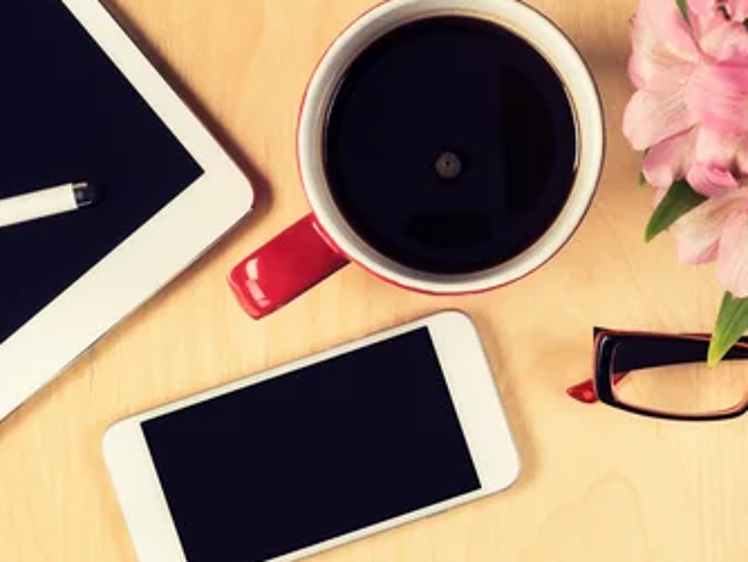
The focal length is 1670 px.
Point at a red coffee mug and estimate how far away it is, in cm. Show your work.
Pixel: (328, 220)
Edges: (242, 301), (569, 41)
Span in pixels = √((569 - 242)² + (301 - 41)²) = 418 px
True span ≈ 12.1 cm
Depth = focal length · true span / span in pixels = 1670 · 12.1 / 418 = 48.3 cm
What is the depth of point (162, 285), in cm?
53.0
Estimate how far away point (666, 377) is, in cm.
55.1
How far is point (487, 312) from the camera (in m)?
0.540
